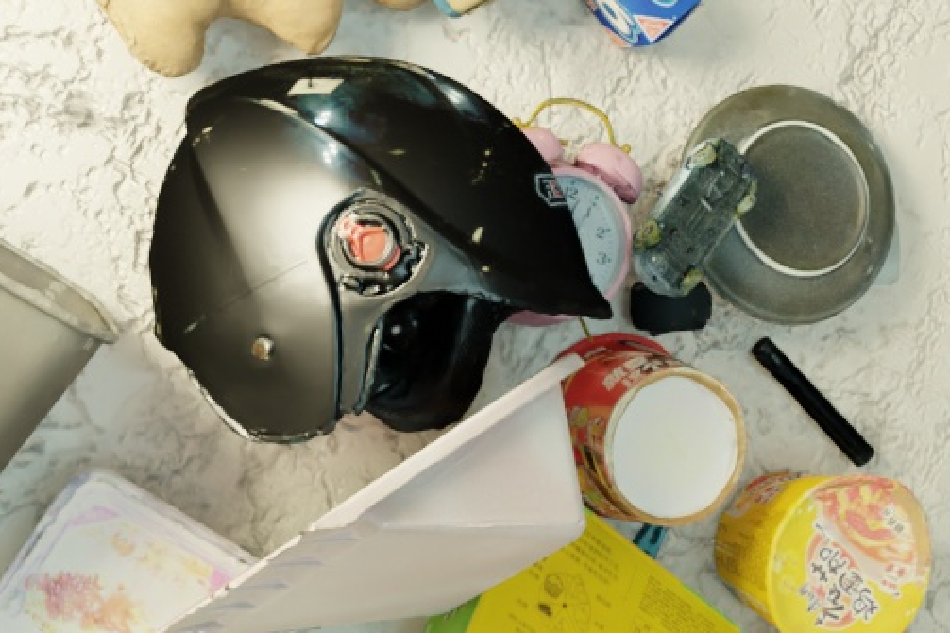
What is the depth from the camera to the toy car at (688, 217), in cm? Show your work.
Edge pixels: (739, 150), (646, 290)
Actual span across the line of sight ≈ 11.6 cm
Span in the image = √((739 − 646)² + (290 − 150)²) = 168 px
Focal length ≈ 1730 px
Depth = focal length × actual span / span in the image = 1730 × 11.6 / 168 = 119.5 cm
